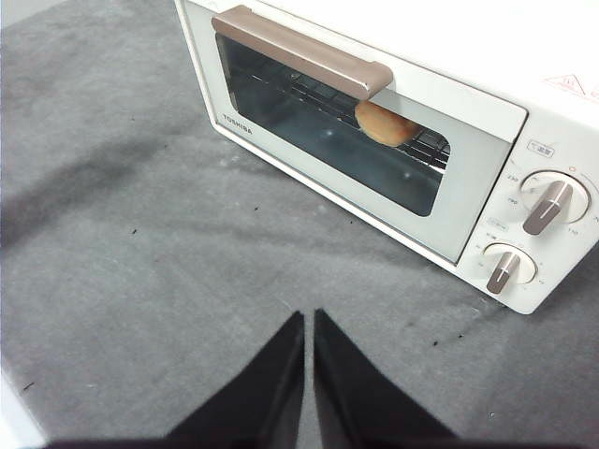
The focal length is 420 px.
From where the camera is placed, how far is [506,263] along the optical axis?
28.5cm

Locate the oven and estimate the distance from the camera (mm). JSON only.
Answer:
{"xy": [421, 86], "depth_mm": 250}

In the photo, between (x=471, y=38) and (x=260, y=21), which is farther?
(x=260, y=21)

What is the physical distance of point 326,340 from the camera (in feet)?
0.328

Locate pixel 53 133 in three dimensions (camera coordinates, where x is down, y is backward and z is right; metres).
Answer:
(-0.109, -0.513, -0.306)

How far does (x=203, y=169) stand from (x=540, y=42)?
1.115 feet

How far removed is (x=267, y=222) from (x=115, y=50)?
39.0 cm

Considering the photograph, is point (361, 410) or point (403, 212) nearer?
point (361, 410)

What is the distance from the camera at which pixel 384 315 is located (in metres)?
0.363

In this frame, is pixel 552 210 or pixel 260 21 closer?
pixel 552 210

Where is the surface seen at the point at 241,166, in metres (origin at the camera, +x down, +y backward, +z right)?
(-0.063, -0.470, -0.073)

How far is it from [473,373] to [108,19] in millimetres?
705

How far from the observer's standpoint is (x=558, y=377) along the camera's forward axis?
1.075ft

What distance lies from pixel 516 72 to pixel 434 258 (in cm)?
17.3

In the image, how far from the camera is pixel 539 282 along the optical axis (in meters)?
0.292

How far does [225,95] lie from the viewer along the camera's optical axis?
421mm

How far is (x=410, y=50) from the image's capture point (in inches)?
9.59

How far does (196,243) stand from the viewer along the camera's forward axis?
16.26 inches
